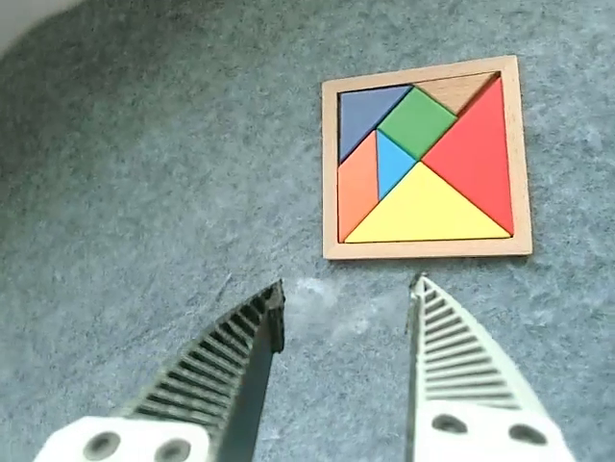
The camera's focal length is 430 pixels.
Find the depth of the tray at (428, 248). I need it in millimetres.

256 millimetres

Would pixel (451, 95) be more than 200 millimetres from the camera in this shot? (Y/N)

Y

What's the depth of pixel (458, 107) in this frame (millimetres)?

263 millimetres

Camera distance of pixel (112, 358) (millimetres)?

317 millimetres

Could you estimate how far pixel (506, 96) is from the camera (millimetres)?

257 millimetres

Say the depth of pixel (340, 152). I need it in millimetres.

281 millimetres

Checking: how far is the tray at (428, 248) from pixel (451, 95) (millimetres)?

95 millimetres

